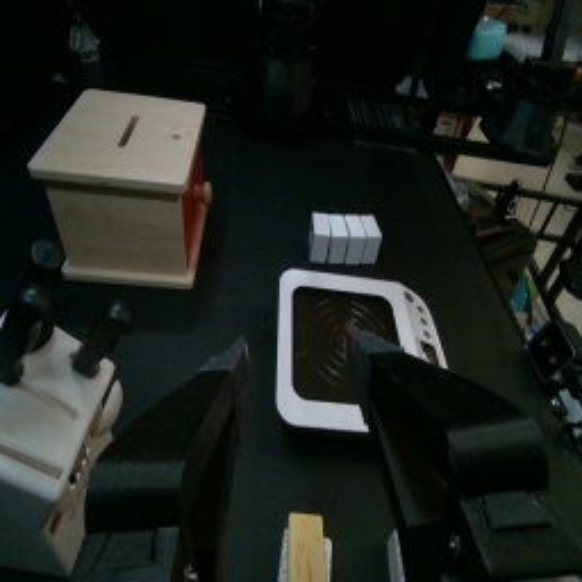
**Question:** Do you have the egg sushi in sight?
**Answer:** yes

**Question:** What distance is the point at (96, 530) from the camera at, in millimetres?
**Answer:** Close to 68 mm.

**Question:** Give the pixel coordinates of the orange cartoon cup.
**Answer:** I don't see any orange cartoon cup in this image.

